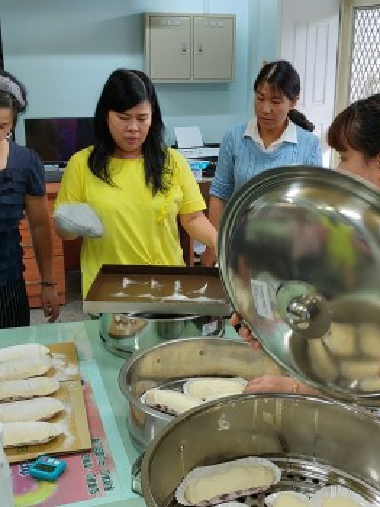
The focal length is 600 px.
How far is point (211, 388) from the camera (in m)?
1.367
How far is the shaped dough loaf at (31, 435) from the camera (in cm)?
114.8
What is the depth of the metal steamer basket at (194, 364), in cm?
142.5
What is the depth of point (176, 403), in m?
1.279
